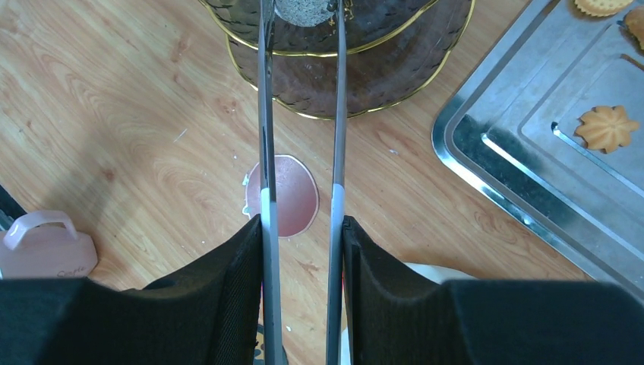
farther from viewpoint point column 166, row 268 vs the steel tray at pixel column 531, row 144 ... point column 166, row 268
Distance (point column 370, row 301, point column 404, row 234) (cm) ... 27.7
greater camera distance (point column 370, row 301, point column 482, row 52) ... point column 482, row 52
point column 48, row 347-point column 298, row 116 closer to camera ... point column 48, row 347
